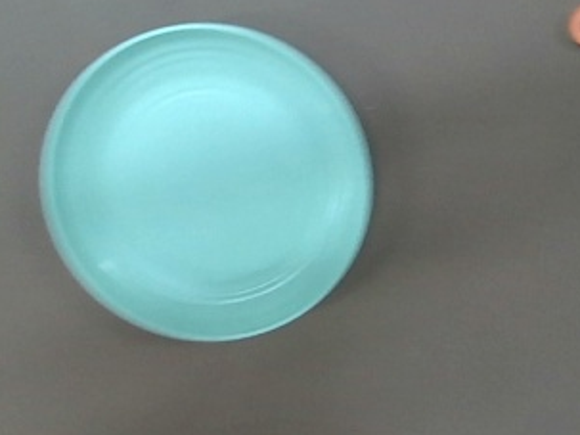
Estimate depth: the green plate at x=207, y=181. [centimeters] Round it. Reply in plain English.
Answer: Roughly 47 cm.
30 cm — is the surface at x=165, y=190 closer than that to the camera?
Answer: No
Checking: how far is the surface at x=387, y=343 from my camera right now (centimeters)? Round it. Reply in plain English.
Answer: Approximately 51 cm.
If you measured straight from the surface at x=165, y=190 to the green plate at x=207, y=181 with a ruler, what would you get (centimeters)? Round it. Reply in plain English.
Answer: Estimated: 3 cm.
